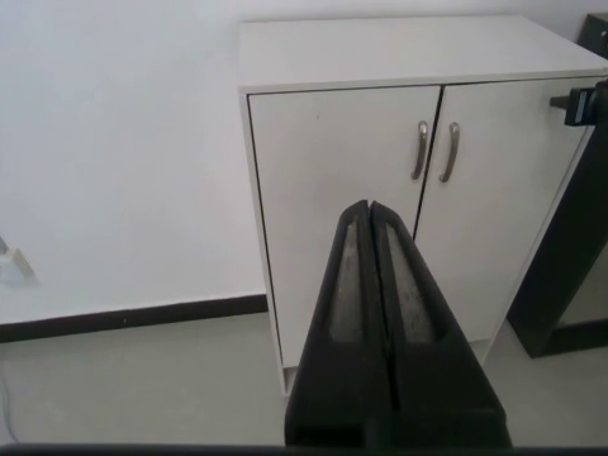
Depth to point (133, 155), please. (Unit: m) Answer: 0.959 m
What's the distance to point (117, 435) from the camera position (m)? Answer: 1.046 m
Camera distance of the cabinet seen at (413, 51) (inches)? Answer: 25.8 in
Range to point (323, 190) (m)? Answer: 0.672 m
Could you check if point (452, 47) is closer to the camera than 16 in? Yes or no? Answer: No
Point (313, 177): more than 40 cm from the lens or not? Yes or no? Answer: Yes
